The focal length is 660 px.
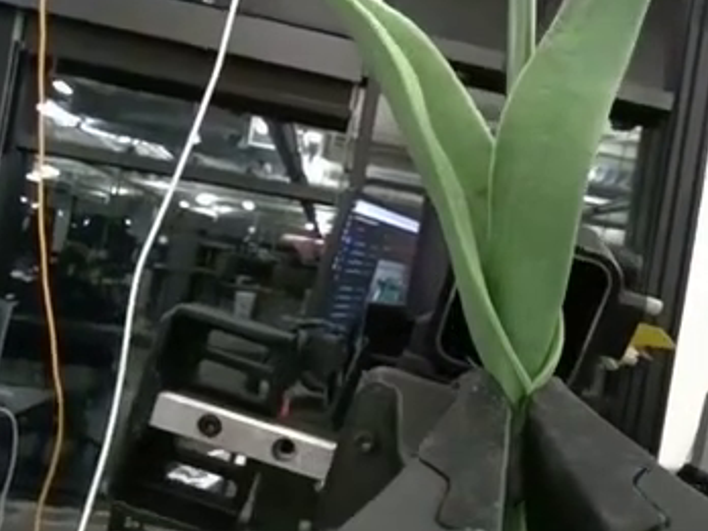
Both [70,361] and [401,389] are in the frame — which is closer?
[401,389]

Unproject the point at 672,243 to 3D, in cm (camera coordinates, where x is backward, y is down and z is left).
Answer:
(-61.2, -2.3, -31.4)

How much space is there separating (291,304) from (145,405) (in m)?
3.349

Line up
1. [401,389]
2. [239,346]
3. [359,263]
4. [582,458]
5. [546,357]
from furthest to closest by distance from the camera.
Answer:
[359,263]
[239,346]
[401,389]
[546,357]
[582,458]

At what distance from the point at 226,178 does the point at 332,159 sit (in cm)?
54.5

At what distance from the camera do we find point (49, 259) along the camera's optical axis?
11.239 feet

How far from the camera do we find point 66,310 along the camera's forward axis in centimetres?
342.0

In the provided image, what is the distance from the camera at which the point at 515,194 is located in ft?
0.330

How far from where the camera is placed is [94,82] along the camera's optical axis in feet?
11.310

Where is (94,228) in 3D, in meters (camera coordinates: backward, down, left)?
(-3.455, -0.175, 1.242)

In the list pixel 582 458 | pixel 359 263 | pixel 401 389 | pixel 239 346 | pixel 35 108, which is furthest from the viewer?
pixel 35 108

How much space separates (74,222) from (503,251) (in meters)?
3.615

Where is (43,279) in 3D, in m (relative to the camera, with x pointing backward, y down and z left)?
(-3.324, 0.071, 1.422)

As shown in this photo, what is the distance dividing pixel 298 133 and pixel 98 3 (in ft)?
3.455

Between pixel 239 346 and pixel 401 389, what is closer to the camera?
pixel 401 389

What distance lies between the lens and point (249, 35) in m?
3.347

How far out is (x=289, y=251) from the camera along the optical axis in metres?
3.509

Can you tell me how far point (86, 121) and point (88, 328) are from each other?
1008mm

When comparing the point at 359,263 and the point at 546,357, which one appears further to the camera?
the point at 359,263

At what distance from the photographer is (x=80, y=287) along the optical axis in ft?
11.264

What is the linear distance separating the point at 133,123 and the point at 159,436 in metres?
3.523

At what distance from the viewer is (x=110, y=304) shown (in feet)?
11.287

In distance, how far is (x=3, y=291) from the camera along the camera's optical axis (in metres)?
3.353
